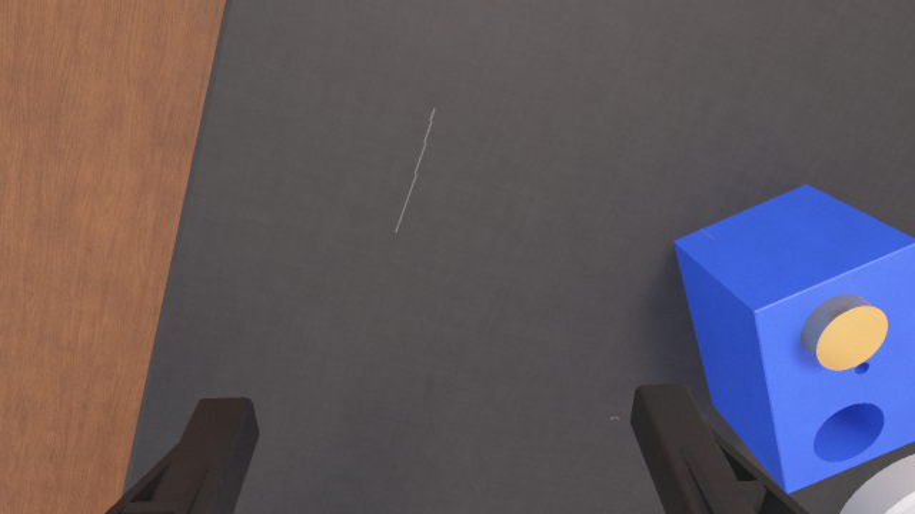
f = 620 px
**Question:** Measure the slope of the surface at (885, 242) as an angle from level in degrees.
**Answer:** 90

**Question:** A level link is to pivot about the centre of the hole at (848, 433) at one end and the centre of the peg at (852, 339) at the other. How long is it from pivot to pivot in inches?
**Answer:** 2

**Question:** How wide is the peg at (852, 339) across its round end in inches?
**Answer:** 1

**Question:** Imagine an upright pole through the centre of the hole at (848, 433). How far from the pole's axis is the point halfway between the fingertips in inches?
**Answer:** 7

